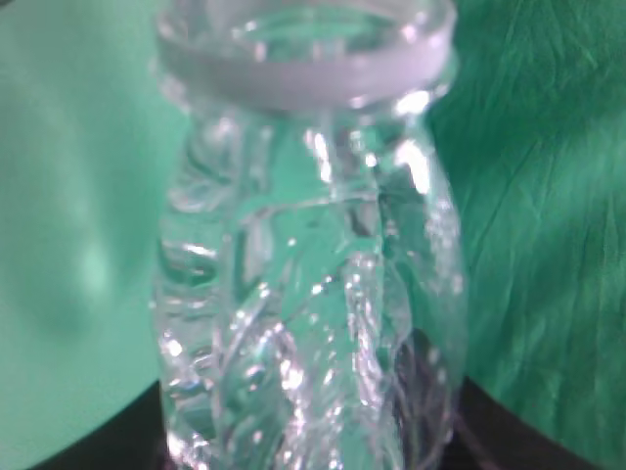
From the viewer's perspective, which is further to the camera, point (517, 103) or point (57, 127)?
point (517, 103)

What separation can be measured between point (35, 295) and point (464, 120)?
37.4cm

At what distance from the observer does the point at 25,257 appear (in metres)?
0.156

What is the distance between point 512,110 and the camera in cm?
42.5

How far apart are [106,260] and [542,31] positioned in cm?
42.9

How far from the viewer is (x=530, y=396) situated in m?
0.350

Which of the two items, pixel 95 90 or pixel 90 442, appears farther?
pixel 95 90

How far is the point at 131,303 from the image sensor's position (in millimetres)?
202

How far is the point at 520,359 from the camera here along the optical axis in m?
0.360

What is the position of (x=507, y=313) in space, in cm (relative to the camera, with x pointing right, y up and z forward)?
(14.8, -7.4, 37.2)

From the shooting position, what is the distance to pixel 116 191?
7.27 inches

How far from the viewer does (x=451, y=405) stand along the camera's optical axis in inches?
3.22

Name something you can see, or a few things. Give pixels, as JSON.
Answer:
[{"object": "crumpled bottle", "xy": [304, 295]}]

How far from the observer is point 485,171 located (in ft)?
1.357

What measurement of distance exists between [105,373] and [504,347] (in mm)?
287

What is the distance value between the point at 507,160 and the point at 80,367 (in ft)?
1.167

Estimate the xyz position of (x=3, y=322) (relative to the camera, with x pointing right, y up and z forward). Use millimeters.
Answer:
(-99, -33, 154)
